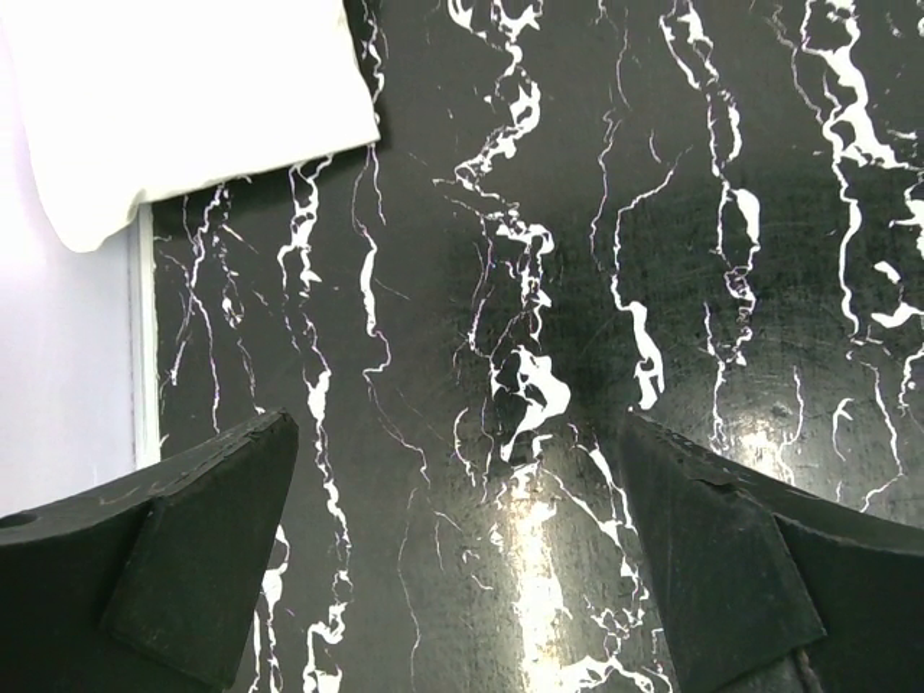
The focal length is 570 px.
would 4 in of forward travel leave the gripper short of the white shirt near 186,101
Yes.
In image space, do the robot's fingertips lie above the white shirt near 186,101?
No.
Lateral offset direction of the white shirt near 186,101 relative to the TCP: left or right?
left
